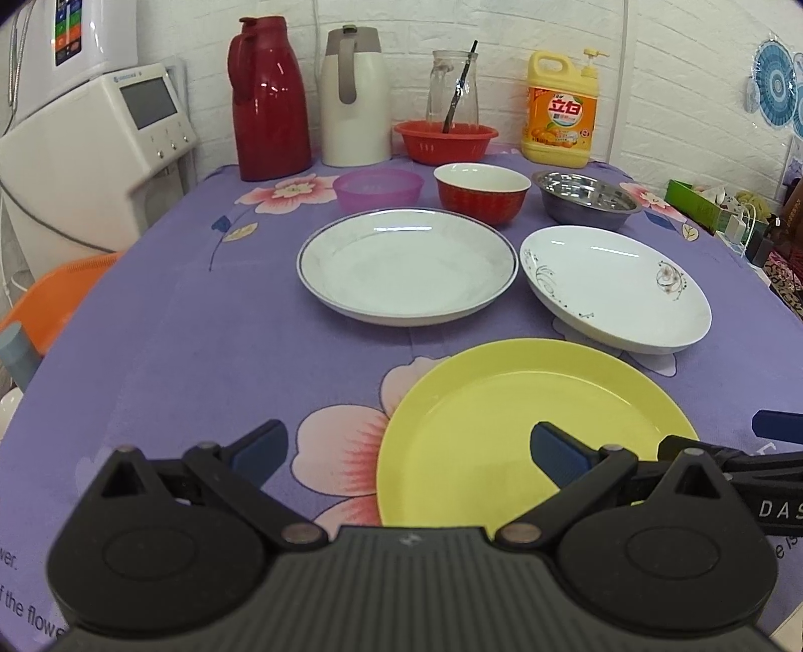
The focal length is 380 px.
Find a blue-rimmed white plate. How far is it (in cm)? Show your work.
Pixel: (406, 265)
Edge pixels: (296, 267), (517, 267)
Size in pixels = 517 - 296 = 221 px
Physical size ≈ 16.9 cm
Depth = focal length * physical size / size in pixels = 380 * 16.9 / 221 = 29.1 cm
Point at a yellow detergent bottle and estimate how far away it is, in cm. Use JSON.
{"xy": [560, 110], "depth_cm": 57.3}
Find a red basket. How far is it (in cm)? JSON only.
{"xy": [446, 140], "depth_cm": 53.8}
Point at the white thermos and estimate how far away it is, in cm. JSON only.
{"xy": [354, 95], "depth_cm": 48.3}
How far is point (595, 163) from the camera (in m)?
0.69
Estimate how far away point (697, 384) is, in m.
0.22
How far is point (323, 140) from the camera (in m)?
0.57
